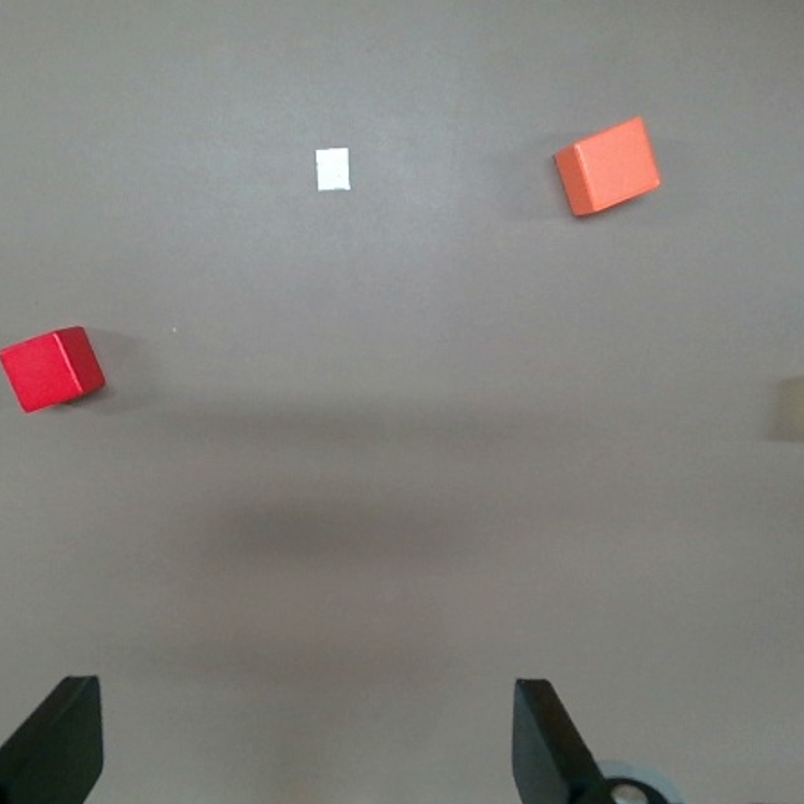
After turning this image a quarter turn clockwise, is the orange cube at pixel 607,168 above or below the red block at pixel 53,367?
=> below
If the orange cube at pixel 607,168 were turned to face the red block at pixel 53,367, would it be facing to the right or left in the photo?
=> left
